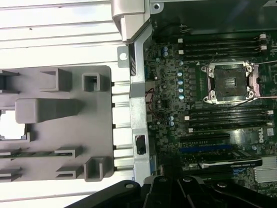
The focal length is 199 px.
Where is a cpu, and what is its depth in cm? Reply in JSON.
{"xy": [7, 125], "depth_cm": 34.8}
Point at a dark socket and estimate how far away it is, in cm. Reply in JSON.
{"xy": [230, 82], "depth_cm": 35.7}
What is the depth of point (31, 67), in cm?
37.4
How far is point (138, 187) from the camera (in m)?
0.104
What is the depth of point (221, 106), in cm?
35.8
